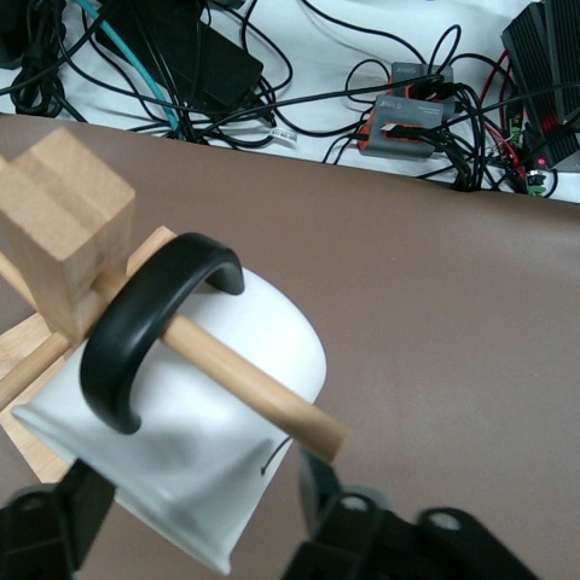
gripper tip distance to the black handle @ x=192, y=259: 0.085 meters
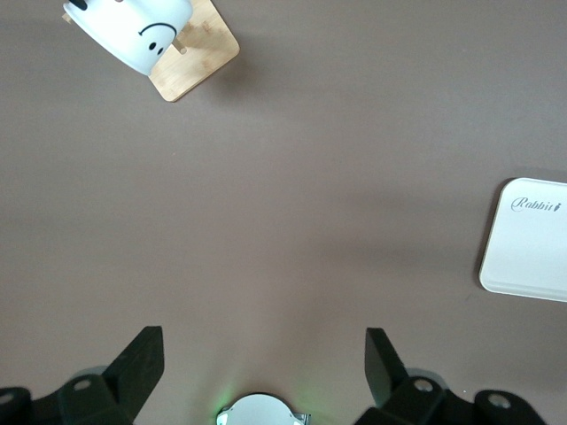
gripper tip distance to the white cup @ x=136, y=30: 0.320 meters
